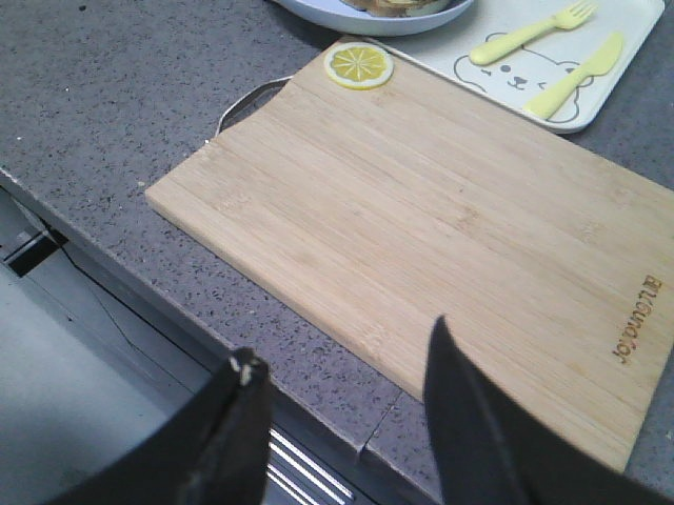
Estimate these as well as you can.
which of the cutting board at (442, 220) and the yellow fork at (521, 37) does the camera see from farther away the yellow fork
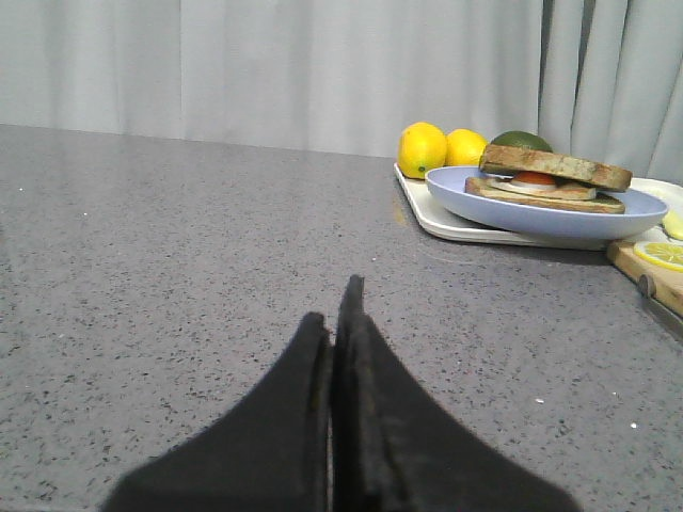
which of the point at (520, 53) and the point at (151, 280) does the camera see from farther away the point at (520, 53)
